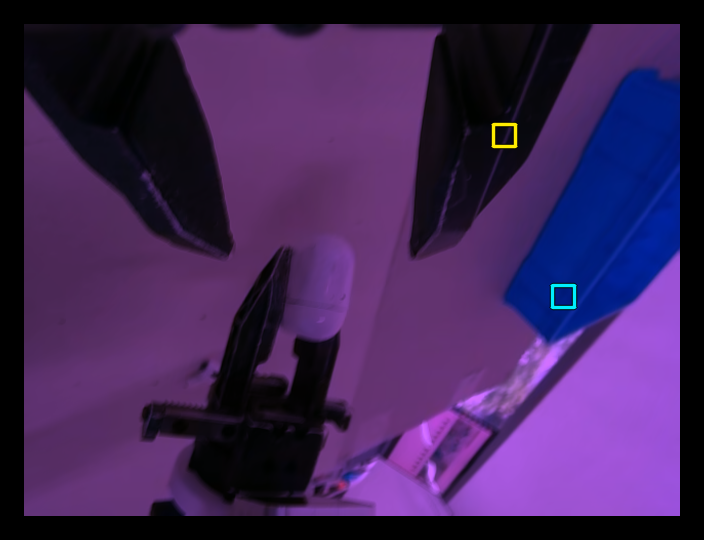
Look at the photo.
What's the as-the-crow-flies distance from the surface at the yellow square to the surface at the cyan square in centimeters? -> 46.5 cm
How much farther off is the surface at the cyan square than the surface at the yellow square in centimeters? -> 40.5 cm
